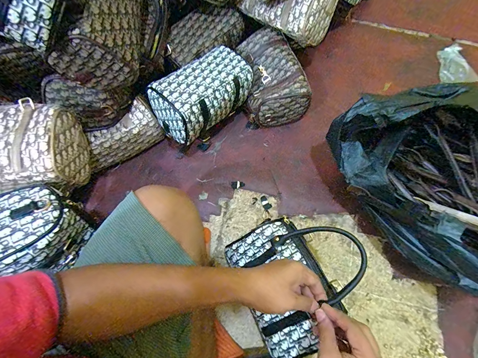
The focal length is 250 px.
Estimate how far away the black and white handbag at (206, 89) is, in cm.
56.2
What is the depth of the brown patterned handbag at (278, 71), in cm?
64.6
